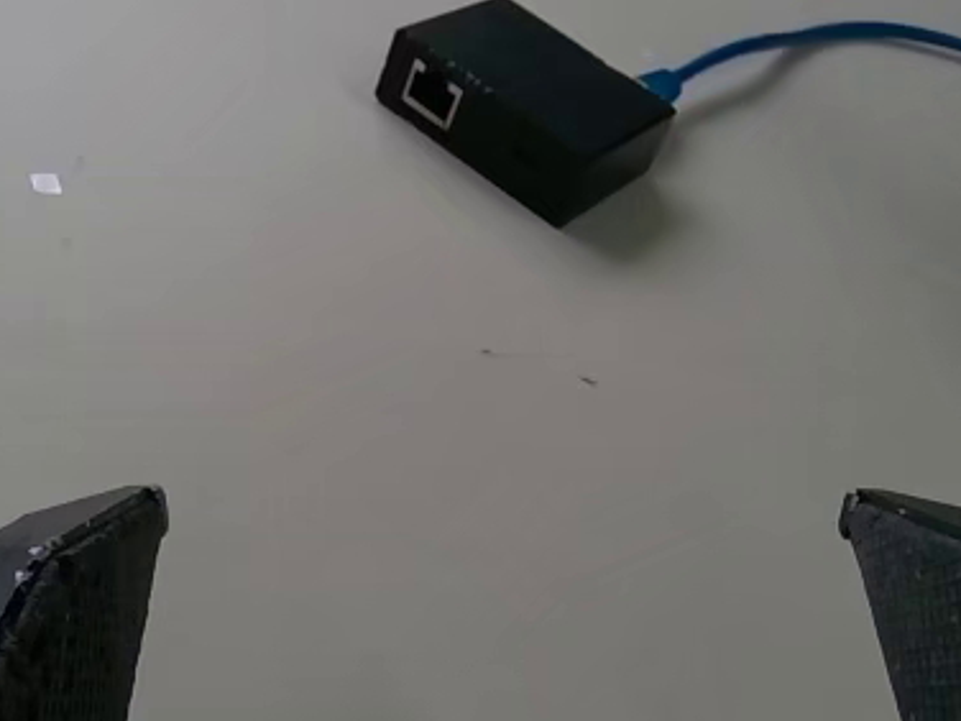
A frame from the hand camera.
**Question:** Judging by the image, how wide do you think the small black box at column 558, row 129 is? Round it.
**Answer:** 0.06 m.

**Question:** Please report the distance between the lens and the small black box at column 558, row 129. Round it.
**Answer:** 0.23 m.

